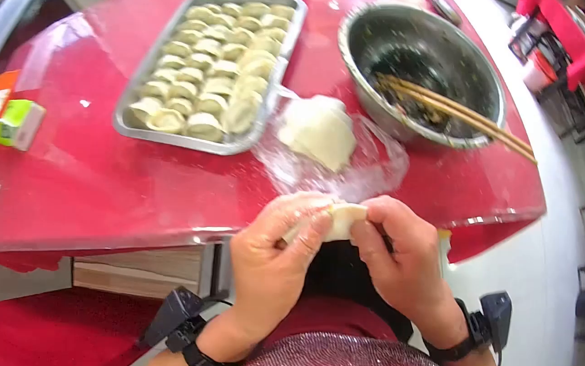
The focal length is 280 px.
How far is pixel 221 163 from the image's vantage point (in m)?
0.33

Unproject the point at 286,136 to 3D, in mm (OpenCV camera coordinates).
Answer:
(-6, -55, 328)

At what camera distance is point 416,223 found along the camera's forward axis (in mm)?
183

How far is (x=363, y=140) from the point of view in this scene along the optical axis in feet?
1.11

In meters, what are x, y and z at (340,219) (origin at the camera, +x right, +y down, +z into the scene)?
(0.035, 0.026, 0.200)

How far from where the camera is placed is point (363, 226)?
19.8 cm

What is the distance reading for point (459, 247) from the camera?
663 millimetres

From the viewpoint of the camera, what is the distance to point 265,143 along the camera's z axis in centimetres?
32.1

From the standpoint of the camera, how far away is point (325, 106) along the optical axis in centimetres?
32.9

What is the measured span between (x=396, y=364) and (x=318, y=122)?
10.29 inches

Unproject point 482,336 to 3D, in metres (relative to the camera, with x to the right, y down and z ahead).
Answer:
(0.189, 0.133, 0.190)

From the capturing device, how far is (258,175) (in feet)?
1.07

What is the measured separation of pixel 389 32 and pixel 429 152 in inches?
7.46

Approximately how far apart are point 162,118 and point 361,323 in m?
0.38

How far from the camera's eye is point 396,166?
1.042 ft
